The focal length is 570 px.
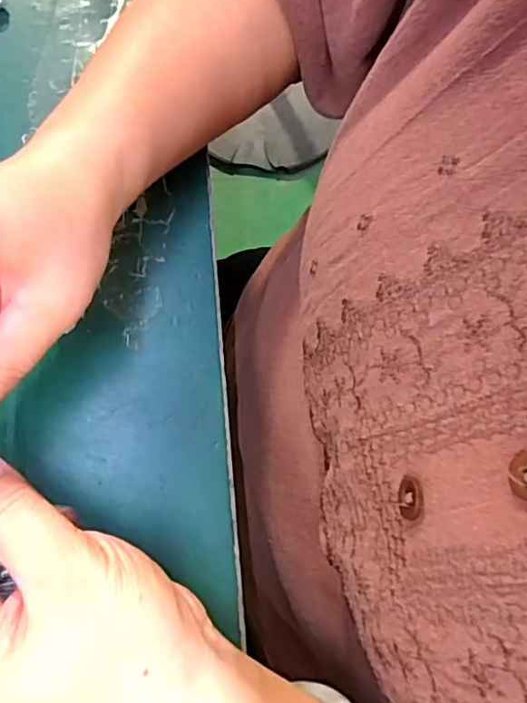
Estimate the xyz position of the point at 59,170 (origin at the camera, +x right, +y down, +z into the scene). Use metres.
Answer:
(-0.072, -0.064, 0.186)

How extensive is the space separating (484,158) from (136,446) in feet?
0.588

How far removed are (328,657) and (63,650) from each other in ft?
0.537

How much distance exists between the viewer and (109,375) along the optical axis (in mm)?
262

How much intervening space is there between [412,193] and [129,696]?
0.174 meters

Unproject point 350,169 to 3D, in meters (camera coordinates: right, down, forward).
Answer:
(0.033, -0.071, 0.220)

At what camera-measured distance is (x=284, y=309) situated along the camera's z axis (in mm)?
306

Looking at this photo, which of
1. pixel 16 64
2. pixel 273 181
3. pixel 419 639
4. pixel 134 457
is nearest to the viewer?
pixel 419 639

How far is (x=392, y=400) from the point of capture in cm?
19.8

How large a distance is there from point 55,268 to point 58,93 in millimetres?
160

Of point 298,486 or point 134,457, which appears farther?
point 298,486

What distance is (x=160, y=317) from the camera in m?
0.269

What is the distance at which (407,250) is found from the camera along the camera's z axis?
0.638ft

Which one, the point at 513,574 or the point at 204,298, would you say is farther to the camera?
the point at 204,298

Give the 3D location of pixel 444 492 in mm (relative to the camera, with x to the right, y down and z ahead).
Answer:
(50, 39, 178)

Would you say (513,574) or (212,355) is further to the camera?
(212,355)

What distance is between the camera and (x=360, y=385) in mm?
210

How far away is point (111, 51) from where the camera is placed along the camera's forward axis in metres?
0.226

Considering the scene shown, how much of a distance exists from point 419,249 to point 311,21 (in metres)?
0.141

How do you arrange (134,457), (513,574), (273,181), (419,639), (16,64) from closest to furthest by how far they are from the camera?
(513,574), (419,639), (134,457), (16,64), (273,181)

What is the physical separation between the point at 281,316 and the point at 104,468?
0.120 m

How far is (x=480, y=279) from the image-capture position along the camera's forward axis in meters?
0.179

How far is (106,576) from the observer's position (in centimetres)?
16.9
